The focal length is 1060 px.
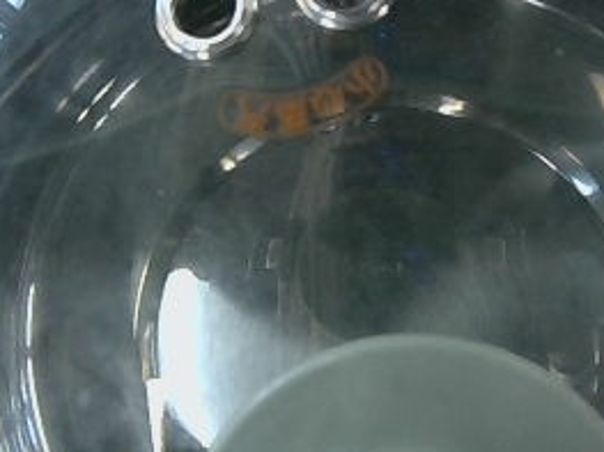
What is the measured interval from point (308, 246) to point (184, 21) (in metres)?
0.119

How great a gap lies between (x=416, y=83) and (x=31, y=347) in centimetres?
11.0

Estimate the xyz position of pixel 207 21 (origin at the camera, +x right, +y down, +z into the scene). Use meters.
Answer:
(-0.014, -0.031, 0.162)

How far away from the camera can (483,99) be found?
0.259 metres

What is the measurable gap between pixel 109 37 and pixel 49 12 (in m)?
0.017

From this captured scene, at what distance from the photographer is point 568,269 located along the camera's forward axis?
0.269 m

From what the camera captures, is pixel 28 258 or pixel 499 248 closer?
pixel 28 258

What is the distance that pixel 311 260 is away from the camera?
10.78 inches

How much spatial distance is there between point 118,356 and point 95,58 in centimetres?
8.9

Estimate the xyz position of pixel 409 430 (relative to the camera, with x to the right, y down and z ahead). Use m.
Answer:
(0.014, 0.027, 0.141)

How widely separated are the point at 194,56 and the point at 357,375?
0.172 ft

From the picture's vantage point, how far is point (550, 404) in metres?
0.150

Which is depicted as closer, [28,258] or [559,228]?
[28,258]

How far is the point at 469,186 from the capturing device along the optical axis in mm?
268

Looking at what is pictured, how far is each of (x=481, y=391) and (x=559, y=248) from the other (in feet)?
0.427

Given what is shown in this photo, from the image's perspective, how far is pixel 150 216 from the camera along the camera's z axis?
0.853 ft

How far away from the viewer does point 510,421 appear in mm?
145

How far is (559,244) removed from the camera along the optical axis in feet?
0.881

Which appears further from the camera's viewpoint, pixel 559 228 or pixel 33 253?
pixel 559 228

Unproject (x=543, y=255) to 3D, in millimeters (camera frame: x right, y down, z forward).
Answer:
(62, 8, 270)

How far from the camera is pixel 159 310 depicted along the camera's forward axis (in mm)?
271
